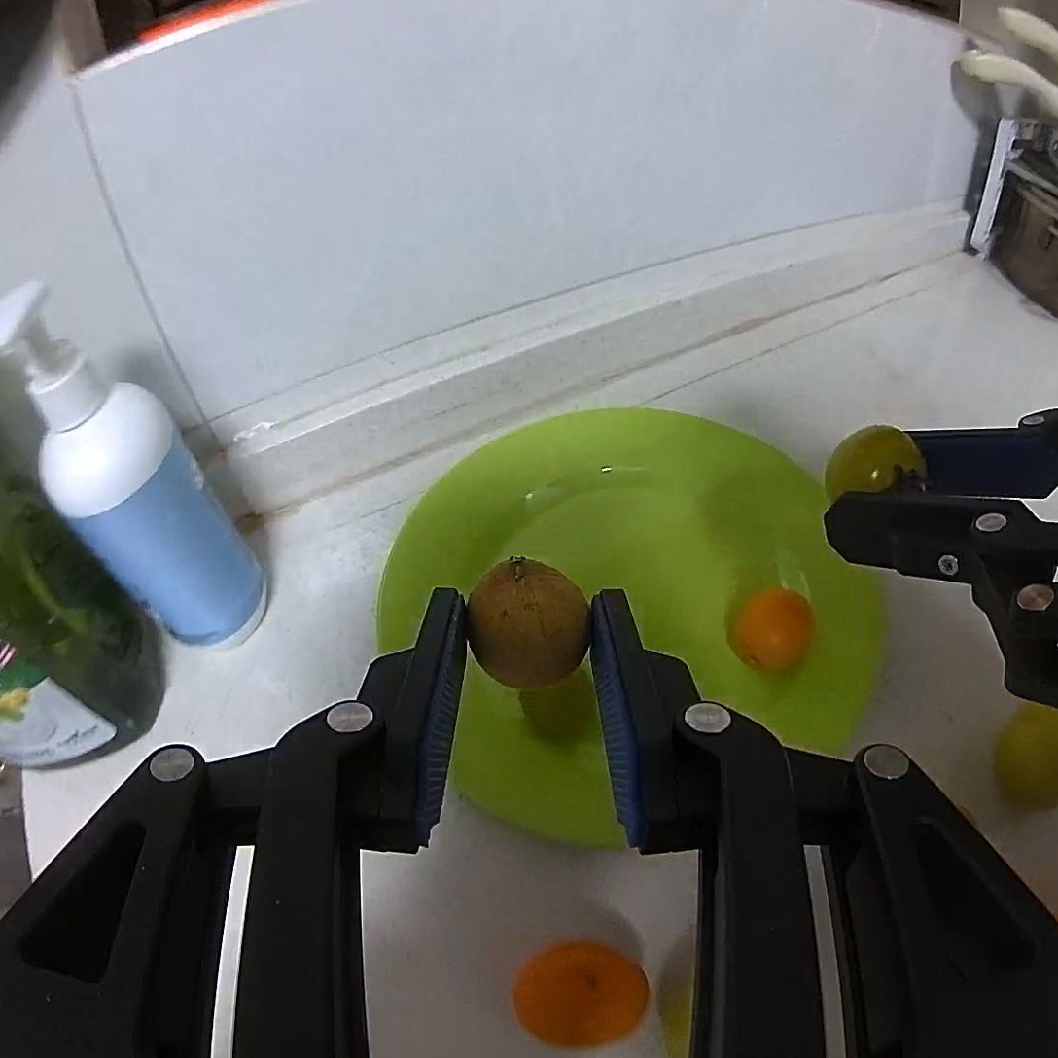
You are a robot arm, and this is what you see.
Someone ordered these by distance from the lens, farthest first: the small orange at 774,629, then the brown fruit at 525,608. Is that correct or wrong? correct
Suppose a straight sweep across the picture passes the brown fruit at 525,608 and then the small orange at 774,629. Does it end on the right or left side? right
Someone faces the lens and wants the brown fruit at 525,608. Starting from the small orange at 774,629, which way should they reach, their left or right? right
